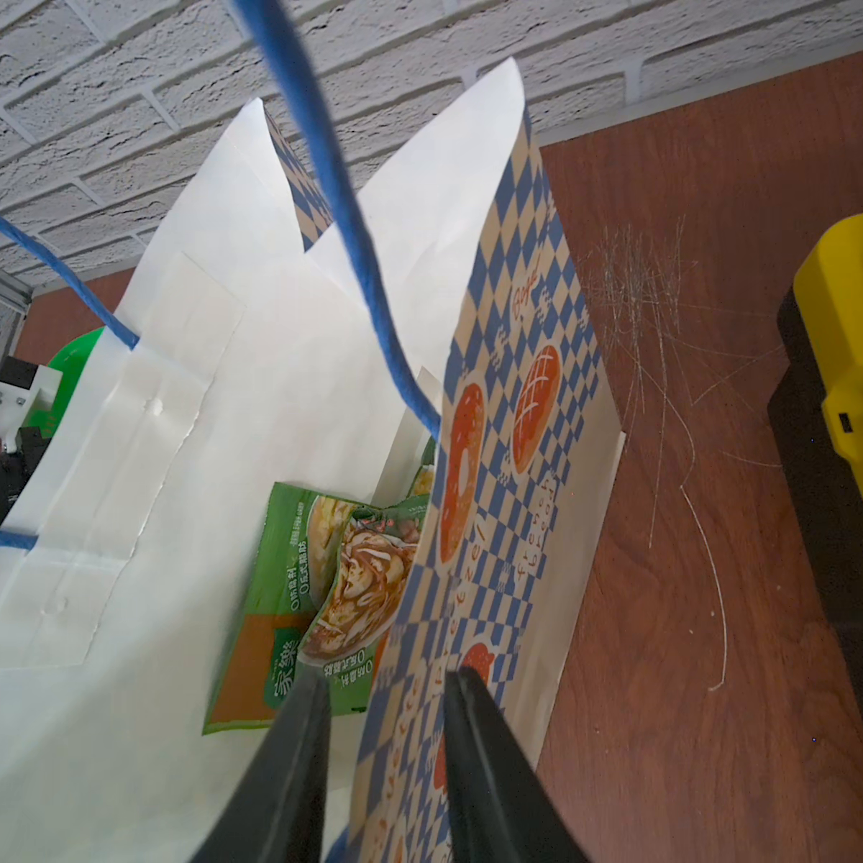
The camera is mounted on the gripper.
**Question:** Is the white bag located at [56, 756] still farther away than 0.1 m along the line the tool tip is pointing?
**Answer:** no

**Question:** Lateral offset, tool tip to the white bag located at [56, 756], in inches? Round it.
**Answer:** left 6 in

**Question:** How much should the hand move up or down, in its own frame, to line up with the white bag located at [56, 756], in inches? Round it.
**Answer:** down 5 in

